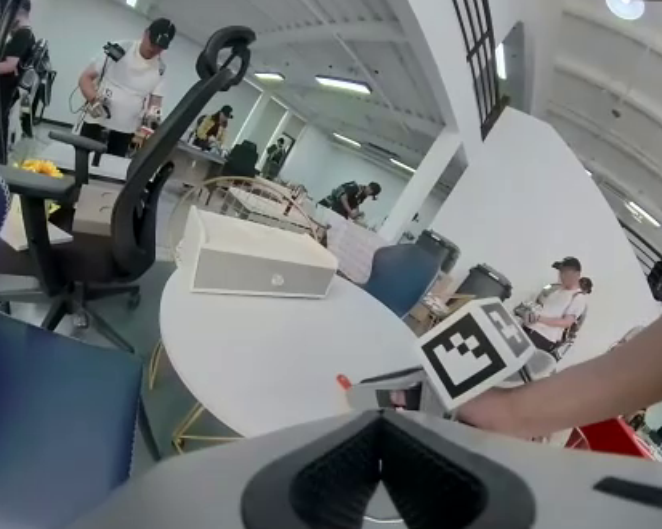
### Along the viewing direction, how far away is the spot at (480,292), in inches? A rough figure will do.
Around 100 inches.

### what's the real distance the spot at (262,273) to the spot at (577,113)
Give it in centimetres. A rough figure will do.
About 772 centimetres.

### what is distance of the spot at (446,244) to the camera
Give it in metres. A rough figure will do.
It's roughly 2.87 metres from the lens.

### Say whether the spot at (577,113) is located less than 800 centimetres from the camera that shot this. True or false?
True.

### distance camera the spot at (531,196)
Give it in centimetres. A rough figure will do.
I'd say 274 centimetres.

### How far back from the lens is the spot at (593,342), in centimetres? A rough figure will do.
It's about 199 centimetres away.

